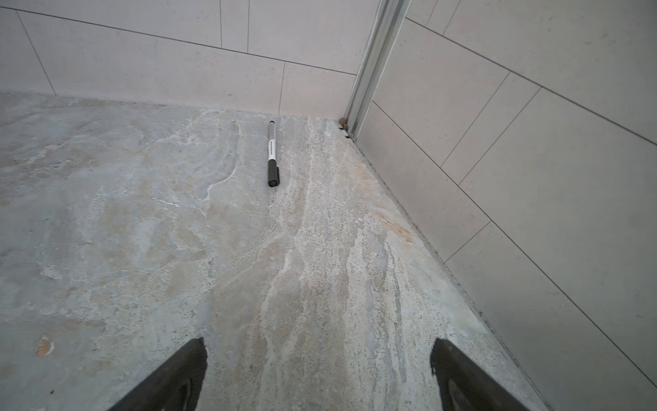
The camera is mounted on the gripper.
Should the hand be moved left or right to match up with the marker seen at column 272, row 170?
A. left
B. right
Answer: A
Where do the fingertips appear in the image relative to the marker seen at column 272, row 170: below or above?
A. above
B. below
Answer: B
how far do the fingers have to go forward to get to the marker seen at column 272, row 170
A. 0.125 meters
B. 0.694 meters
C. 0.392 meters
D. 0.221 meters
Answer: D
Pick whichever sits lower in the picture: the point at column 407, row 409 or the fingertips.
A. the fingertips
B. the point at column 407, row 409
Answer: B
